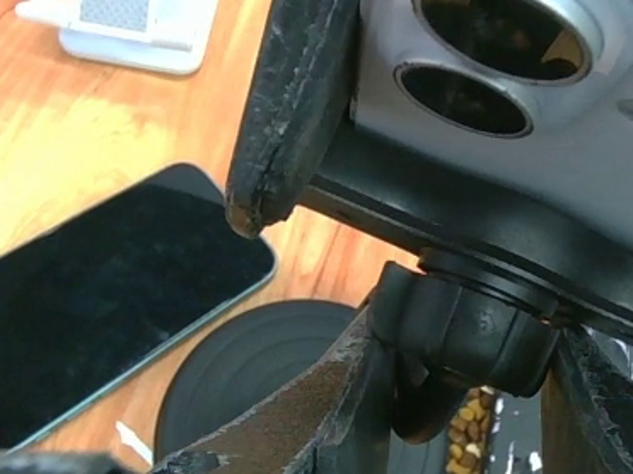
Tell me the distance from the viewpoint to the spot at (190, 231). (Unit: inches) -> Close to 13.4 in.
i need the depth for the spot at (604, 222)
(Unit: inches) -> Close to 3.9 in.
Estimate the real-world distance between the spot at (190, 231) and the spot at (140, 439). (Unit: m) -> Estimated: 0.090 m.
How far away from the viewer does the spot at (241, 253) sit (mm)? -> Estimated at 338 mm.
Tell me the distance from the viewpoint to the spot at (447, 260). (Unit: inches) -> Roughly 4.4 in from the viewpoint.
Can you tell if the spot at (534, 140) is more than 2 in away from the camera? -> Yes.
